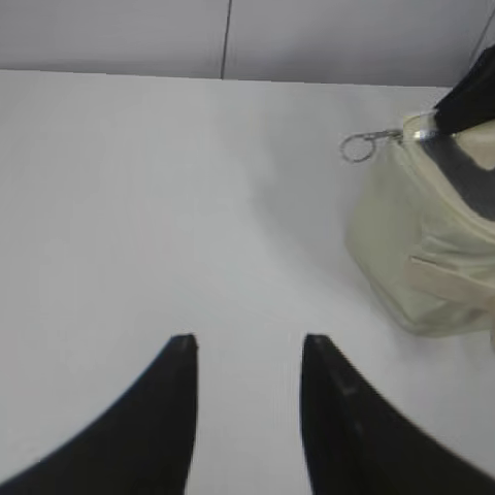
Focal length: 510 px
For the bag seen at (455, 252), what's the left/right correction for the gripper?
Answer: Right by 15.1 centimeters.
what's the forward distance to the bag seen at (455, 252) from the fingertips along the approach axis
Answer: 23.7 centimeters.
